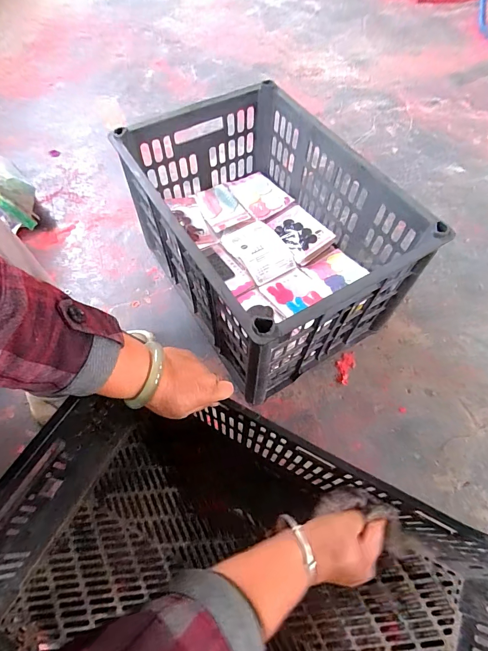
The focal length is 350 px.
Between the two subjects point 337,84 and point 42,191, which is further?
point 337,84

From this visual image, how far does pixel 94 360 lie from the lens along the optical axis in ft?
1.047

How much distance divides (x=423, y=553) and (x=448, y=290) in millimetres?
515

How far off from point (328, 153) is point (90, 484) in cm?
68.2

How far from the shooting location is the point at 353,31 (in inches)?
49.76

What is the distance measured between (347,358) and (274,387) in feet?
0.524

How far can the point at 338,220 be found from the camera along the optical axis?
26.40 inches

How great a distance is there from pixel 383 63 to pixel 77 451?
1494mm

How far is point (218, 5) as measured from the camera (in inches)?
55.19

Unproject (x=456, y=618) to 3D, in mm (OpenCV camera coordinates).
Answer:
(299, 411, 490)

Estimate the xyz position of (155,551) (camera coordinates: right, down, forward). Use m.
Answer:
(-0.132, 0.336, 0.518)

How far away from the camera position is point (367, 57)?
1225mm

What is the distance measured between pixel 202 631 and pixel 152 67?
1.465 meters

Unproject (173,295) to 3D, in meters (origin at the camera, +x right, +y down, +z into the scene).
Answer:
(-0.152, -0.065, 0.756)

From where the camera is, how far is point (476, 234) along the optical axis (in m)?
0.853

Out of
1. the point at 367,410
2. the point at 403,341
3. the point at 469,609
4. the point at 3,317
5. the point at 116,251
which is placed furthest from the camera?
the point at 116,251

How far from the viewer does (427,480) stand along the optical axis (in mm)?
582

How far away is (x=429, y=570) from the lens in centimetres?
51.8

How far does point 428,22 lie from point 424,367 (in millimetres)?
1469

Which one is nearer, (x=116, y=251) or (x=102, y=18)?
(x=116, y=251)

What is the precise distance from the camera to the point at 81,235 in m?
0.841

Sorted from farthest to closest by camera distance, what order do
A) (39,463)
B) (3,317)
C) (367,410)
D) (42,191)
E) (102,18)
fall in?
(102,18) > (42,191) > (367,410) > (39,463) > (3,317)

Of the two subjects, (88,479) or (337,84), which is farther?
(337,84)
